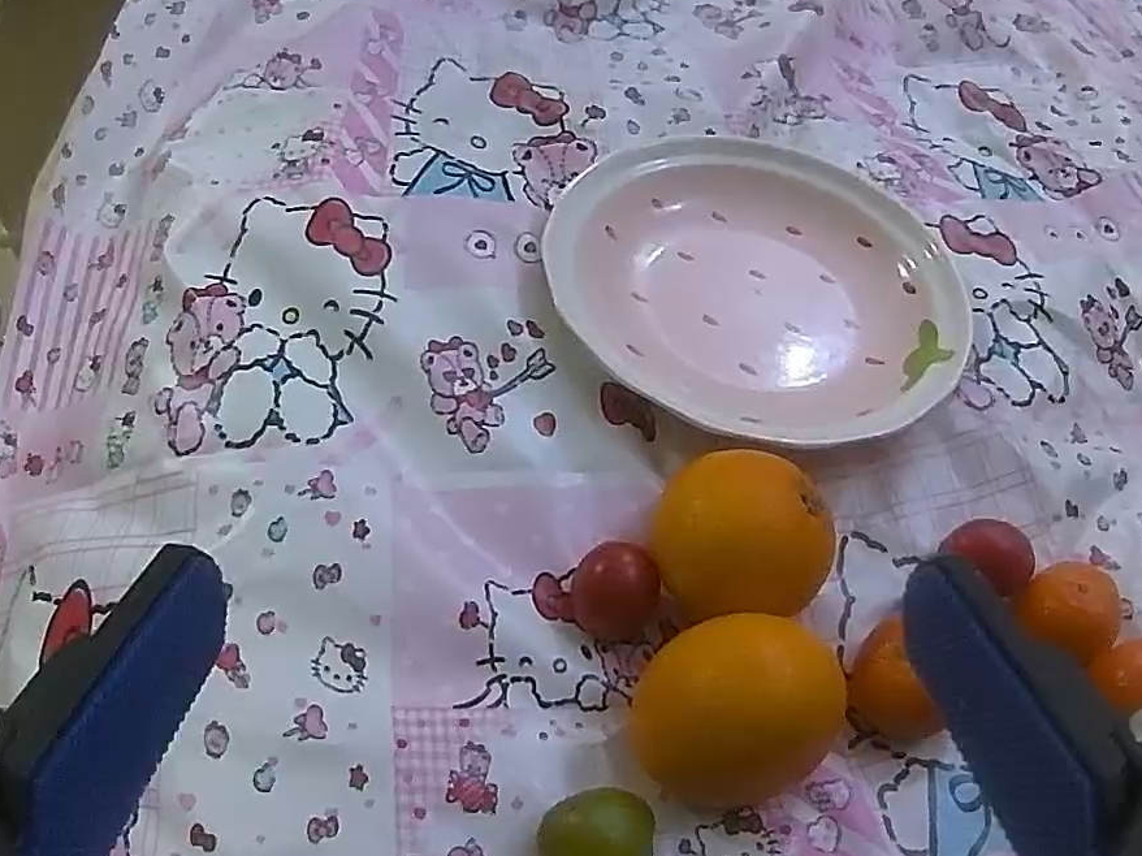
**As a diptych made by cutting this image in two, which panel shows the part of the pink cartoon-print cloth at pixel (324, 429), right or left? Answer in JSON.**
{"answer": "left"}

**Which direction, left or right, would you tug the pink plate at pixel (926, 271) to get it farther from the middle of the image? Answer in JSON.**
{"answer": "right"}

